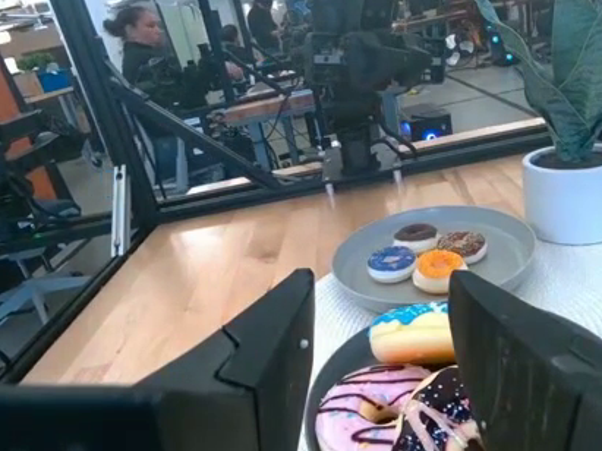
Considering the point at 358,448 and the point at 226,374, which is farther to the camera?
the point at 358,448

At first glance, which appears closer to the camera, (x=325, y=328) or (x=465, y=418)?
(x=465, y=418)

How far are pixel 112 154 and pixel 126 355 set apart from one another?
1.350 feet

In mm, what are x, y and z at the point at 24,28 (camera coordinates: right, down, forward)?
(-1941, -1387, 3468)

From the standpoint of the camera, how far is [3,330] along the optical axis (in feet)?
8.76

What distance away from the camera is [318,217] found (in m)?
0.67

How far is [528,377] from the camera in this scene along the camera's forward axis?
70 millimetres

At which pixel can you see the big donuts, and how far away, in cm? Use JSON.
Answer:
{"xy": [374, 403], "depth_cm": 27.5}

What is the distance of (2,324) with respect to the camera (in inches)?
107.97

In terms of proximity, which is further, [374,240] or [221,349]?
[374,240]

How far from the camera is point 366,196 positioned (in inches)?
27.84

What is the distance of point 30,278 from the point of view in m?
2.98

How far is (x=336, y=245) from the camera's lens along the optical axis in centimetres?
57.3

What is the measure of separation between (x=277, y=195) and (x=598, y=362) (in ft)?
2.42

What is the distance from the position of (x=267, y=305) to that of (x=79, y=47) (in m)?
0.76

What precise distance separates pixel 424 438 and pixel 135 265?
1.797 ft

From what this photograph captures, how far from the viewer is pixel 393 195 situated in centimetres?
67.9

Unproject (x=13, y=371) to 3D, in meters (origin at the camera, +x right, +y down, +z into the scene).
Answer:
(-0.275, 0.140, 0.473)
